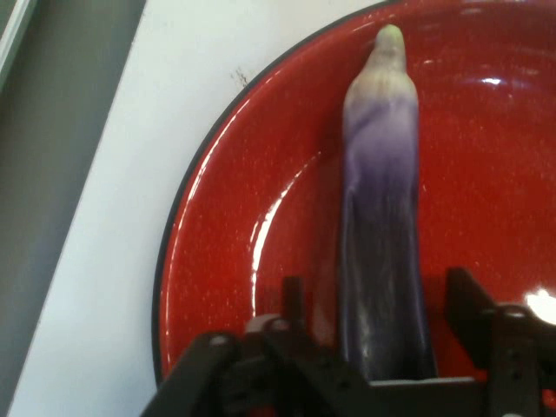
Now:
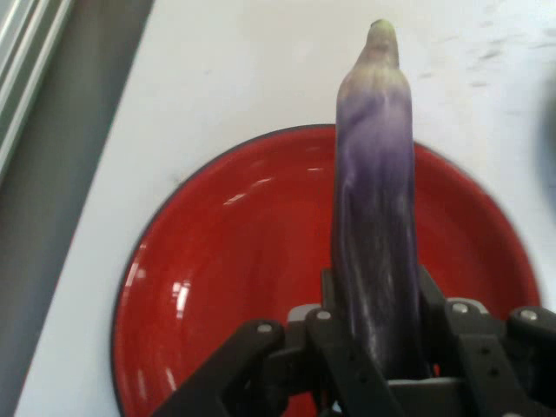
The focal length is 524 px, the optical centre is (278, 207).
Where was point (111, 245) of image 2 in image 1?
[147, 172]
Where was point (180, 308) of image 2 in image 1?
[250, 269]
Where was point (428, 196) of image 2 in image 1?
out of view
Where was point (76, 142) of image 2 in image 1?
[97, 44]
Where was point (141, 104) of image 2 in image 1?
out of view
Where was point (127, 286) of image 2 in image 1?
[175, 232]
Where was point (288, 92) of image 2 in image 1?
out of view
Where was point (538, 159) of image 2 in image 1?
out of view
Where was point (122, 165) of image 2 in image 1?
[163, 57]
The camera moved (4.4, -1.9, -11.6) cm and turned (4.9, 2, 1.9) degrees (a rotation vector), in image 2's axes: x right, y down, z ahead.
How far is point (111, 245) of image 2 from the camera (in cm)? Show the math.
Match in image 1: (147, 172)
Lens distortion: small
With the camera's turn undone = (147, 172) rotated by (-4.9, -2, -1.9) degrees = (127, 221)
Disparity in y = 221 - 245 = -24 px
Pixels from centre = 221 - 207 = 14 px
Depth = (focal length × move down - pixels from centre × move ahead) / disparity = (524 × (-1.9) - 14 × (-11.6)) / (-24) = (-995.6 - (-162.4)) / (-24) = -833.2 / (-24) = 34.7 cm
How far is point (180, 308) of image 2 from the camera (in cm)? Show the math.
Match in image 1: (250, 269)
Lens distortion: small
With the camera's turn undone = (250, 269) rotated by (-4.9, -2, -1.9) degrees = (234, 316)
Disparity in x = 234 - 180 = 54 px
Pixels from centre = 234 - 278 = -44 px
Depth = (focal length × move right - pixels from centre × move ahead) / disparity = (524 × 4.4 - (-44) × (-11.6)) / 54 = (2305.6 - 510.4) / 54 = 1795.2 / 54 = 33.2 cm
